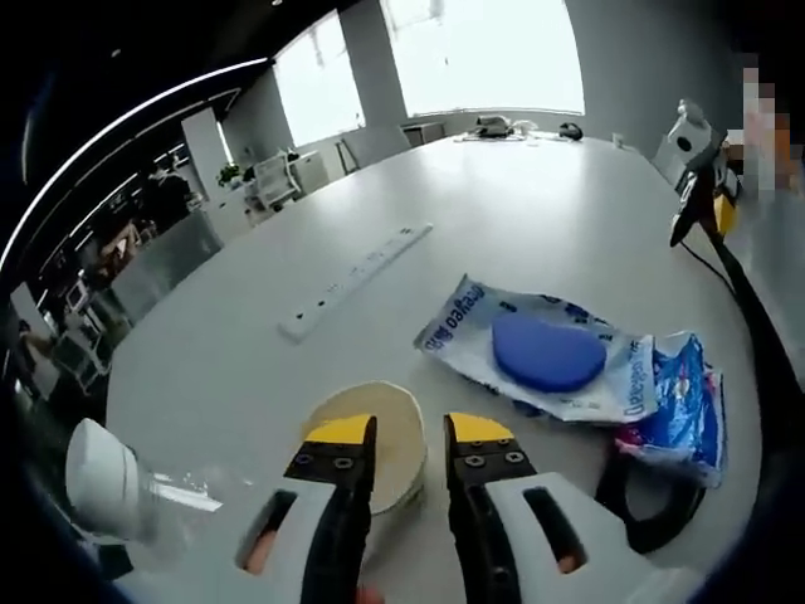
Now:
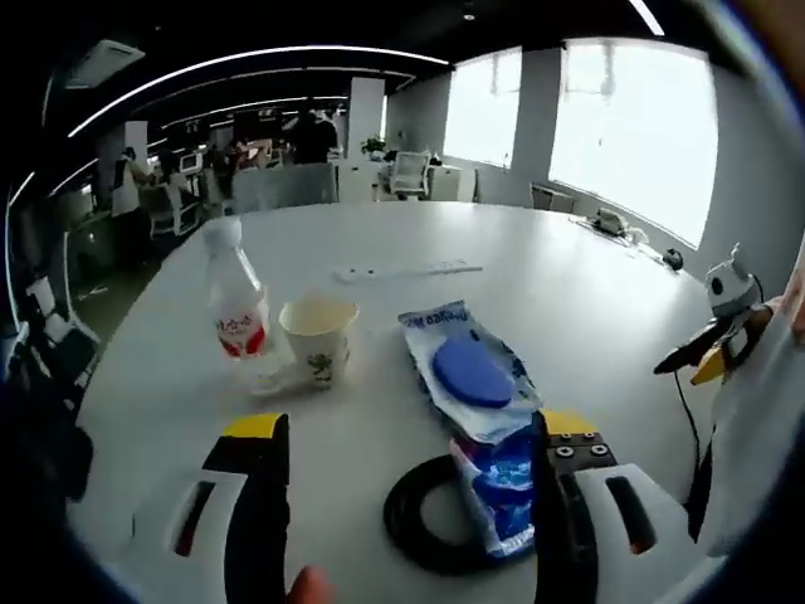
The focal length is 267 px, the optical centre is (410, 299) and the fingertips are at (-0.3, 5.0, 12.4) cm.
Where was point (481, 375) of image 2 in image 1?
[560, 346]
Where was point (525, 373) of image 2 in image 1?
[586, 313]
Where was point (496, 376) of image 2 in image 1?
[573, 336]
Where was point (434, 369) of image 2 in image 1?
[513, 378]
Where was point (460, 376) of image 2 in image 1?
[545, 364]
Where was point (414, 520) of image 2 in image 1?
[635, 525]
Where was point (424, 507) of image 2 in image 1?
[628, 505]
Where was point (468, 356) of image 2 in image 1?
[529, 334]
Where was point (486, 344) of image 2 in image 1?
[528, 308]
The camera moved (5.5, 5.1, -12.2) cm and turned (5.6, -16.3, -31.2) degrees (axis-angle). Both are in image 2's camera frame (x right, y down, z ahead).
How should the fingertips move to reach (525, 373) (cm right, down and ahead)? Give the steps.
Same point in image 1: (586, 313)
Lens distortion: too large to triangulate
Depth by eye: about 28.5 cm
Right of the camera: about 13.5 cm
Down from the camera: about 8.7 cm
Offset = (right, down, depth) - fingertips = (13.5, 8.7, 28.5) - (-0.3, 5.0, 12.4) = (13.8, 3.7, 16.1) cm
If I closed now, would that point be between the fingertips? no
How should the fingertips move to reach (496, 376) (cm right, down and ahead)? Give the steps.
Same point in image 1: (573, 336)
Lens distortion: too large to triangulate
Depth by eye: about 27.4 cm
Right of the camera: about 9.5 cm
Down from the camera: about 8.5 cm
Offset = (right, down, depth) - fingertips = (9.5, 8.5, 27.4) - (-0.3, 5.0, 12.4) = (9.8, 3.5, 15.0) cm
If I closed now, would that point be between the fingertips? no
